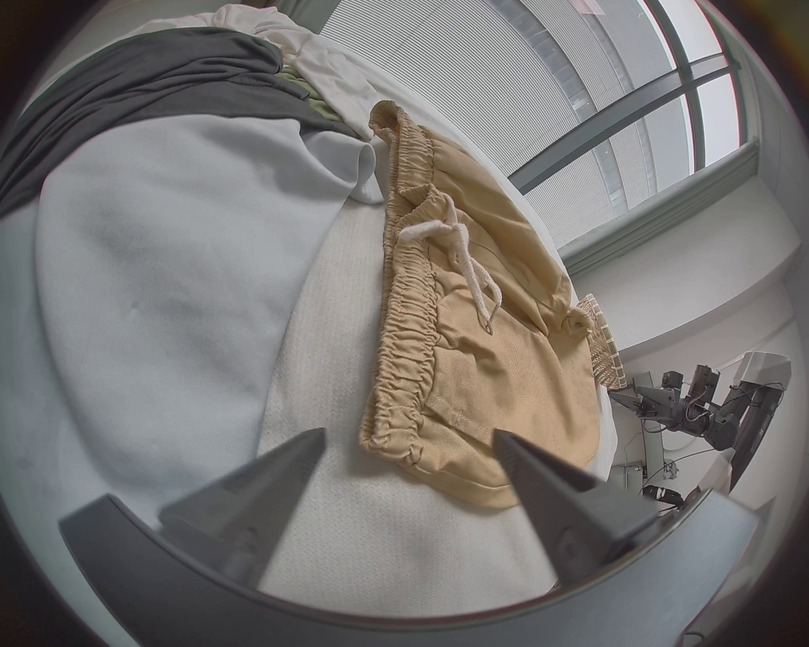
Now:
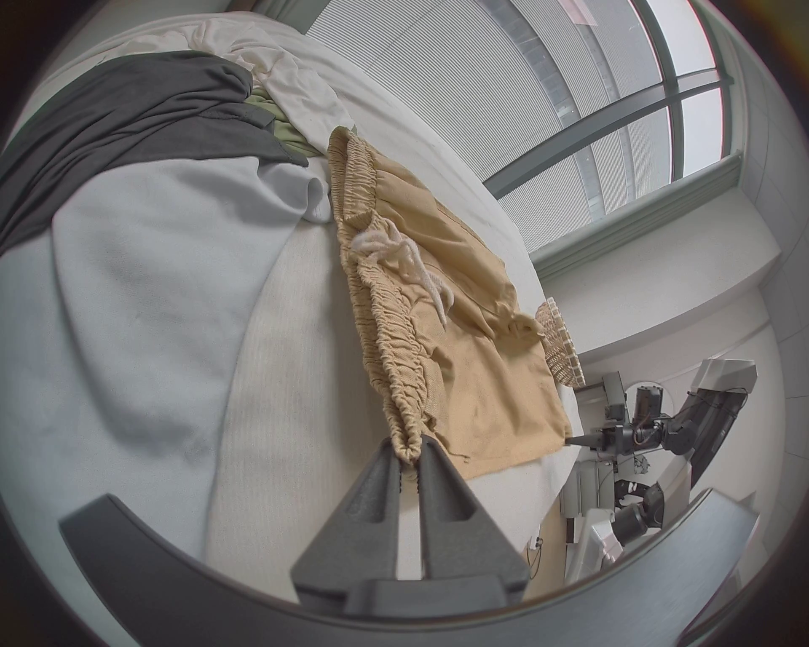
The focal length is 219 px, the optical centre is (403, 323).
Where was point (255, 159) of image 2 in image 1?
[296, 123]
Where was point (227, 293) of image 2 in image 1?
[262, 277]
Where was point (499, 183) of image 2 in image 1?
[521, 180]
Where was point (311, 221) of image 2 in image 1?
[359, 201]
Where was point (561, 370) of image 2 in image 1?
[604, 371]
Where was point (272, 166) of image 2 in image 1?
[315, 133]
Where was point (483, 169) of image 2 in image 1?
[505, 165]
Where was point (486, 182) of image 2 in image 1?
[509, 178]
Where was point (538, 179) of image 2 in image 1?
[561, 174]
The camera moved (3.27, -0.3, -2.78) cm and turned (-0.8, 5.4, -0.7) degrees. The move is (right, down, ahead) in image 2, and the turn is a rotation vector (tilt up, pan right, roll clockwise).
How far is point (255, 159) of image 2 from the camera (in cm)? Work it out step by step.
In image 1: (296, 123)
Lens distortion: too large to triangulate
Depth ≈ 10.6 cm
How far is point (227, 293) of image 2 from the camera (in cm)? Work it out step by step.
In image 1: (262, 277)
Lens distortion: too large to triangulate
Depth ≈ 9.4 cm
